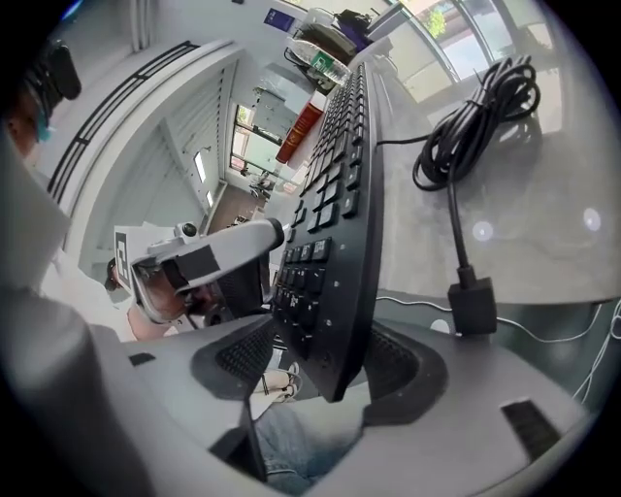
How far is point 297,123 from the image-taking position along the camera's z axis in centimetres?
39.2

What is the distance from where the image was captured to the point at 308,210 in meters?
0.136

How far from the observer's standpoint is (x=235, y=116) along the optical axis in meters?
3.001

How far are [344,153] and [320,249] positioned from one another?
8.1 cm

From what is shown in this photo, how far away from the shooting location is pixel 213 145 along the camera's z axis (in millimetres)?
3418

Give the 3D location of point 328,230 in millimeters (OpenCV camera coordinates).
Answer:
(12, -10, 95)

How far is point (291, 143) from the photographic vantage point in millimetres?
466

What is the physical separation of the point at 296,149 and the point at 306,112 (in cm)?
14.1

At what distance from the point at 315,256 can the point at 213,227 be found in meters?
5.416

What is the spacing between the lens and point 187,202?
3416mm

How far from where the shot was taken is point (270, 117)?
2.451 m

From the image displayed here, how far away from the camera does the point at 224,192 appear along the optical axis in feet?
14.541

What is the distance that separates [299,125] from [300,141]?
0.193 feet

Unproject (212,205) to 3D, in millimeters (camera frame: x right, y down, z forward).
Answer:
(-3330, -1368, 4347)

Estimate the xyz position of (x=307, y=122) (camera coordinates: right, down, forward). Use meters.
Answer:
(-0.010, -0.388, 0.384)

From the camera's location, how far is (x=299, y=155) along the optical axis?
0.392 m
